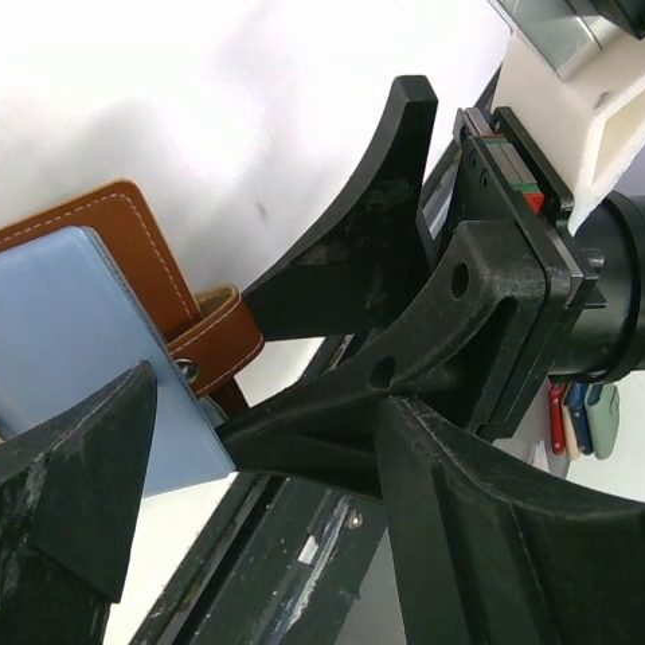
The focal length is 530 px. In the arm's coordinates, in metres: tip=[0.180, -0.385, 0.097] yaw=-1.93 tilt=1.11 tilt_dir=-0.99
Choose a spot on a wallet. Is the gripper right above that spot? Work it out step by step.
Wallet: pixel (210, 329)
Going straight down, the gripper lands at: (213, 386)
Gap right in the picture ≈ -0.003 m
Gap up in the picture ≈ 0.018 m
Picture right, in the arm's axes = (cos(yaw), sin(yaw)) = (cos(-1.93), sin(-1.93)) = (-0.352, -0.936)
Picture up, in the arm's axes = (-sin(yaw), cos(yaw)) = (0.936, -0.352)
Move = gap right × picture right + gap up × picture up = -0.003 × (-0.352, -0.936) + 0.018 × (0.936, -0.352) = (0.018, -0.004) m
Target = tip + move = (0.180, -0.385) + (0.018, -0.004) = (0.198, -0.389) m
Distance to move = √(0.018² + (-0.004)²) = 0.018 m
Lined up (within 0.02 m)? 0.018 < 0.02, so yes
